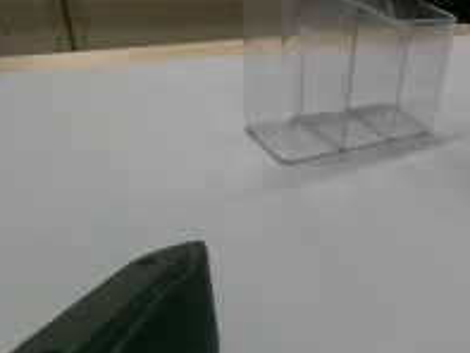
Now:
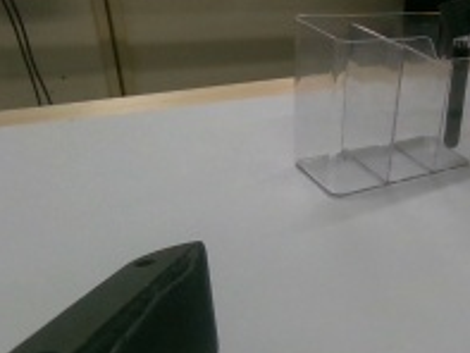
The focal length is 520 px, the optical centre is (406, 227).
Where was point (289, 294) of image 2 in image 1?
[232, 266]
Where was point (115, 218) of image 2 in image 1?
[44, 183]
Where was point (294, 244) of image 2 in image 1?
[240, 213]
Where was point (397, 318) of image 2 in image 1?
[345, 291]
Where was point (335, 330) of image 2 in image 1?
[279, 304]
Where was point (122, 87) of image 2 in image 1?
[73, 44]
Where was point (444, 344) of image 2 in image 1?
[394, 319]
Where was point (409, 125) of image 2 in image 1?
[365, 90]
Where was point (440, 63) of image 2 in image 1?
[397, 23]
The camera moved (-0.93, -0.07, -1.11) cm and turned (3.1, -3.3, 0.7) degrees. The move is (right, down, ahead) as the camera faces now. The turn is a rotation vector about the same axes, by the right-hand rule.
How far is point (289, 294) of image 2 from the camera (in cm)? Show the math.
Same point in image 1: (232, 266)
Lens distortion: small
Without the rotation = (232, 266) rotated by (-3.1, 3.3, -0.7) degrees = (264, 295)
Shift in x = 264 - 289 = -25 px
Pixels from centre = 264 - 406 = -142 px
Depth = (focal length * move right - pixels from centre * move ahead) / shift = (520 * (-0.93) - (-142) * (-1.11)) / (-25) = (-483.6 - 157.62) / (-25) = -641.22 / (-25) = 25.6 cm
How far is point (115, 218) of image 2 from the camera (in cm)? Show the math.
Same point in image 1: (44, 183)
Lens distortion: small
Without the rotation = (44, 183) rotated by (-3.1, 3.3, -0.7) degrees = (87, 216)
Shift in x = 87 - 115 = -28 px
Pixels from centre = 87 - 406 = -319 px
Depth = (focal length * move right - pixels from centre * move ahead) / shift = (520 * (-0.93) - (-319) * (-1.11)) / (-28) = (-483.6 - 354.09) / (-28) = -837.69 / (-28) = 29.9 cm
